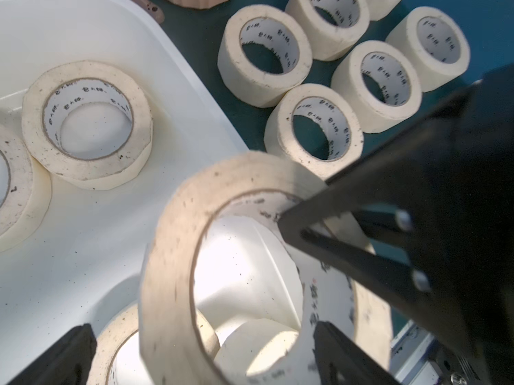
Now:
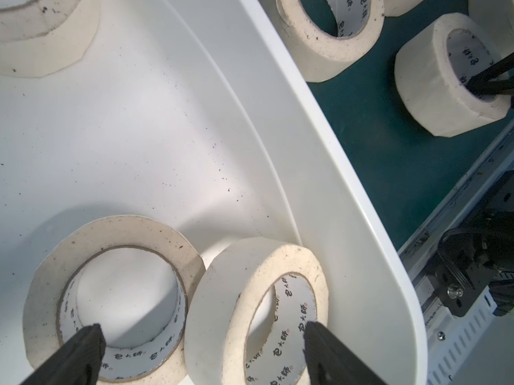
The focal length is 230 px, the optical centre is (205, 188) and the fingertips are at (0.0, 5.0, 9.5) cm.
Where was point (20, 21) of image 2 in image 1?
[105, 165]
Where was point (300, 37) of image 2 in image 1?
[296, 161]
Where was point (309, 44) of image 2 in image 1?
[303, 166]
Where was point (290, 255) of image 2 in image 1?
[287, 340]
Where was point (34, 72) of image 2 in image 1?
[106, 188]
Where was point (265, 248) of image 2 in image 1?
[267, 333]
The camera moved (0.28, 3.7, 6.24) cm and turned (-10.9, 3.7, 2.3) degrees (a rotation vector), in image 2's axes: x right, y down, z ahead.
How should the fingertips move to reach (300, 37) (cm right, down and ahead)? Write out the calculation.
In image 1: (296, 161)
Lens distortion: small, but non-square pixels can throw off triangulation
Estimated depth ≈ 19.7 cm
Right of the camera ≈ 8.1 cm
Down from the camera ≈ -12.2 cm
From the fingertips = (right, down, depth) − fingertips = (8.1, -12.2, 19.7) − (0.0, 5.0, 9.5) = (8.1, -17.2, 10.2) cm
Would closing now pinch that exact spot? no
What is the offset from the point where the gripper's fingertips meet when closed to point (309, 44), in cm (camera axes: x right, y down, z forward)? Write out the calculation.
In image 1: (303, 166)
Lens distortion: small, but non-square pixels can throw off triangulation
Estimated depth ≈ 19.9 cm
Right of the camera ≈ 9.0 cm
Down from the camera ≈ -11.7 cm
From the fingertips = (right, down, depth) − fingertips = (9.0, -11.7, 19.9) − (0.0, 5.0, 9.5) = (9.0, -16.7, 10.4) cm
Would closing now pinch that exact spot? no
